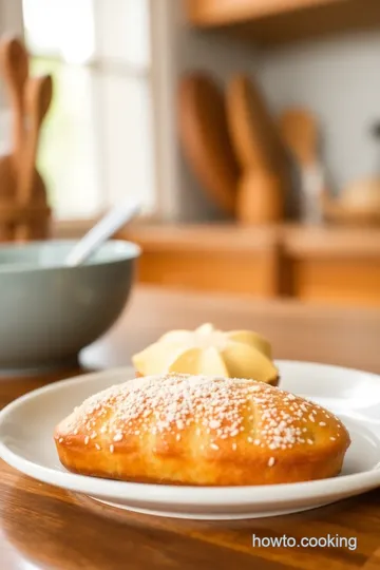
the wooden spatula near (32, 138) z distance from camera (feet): 6.0
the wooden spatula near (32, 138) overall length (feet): 0.9
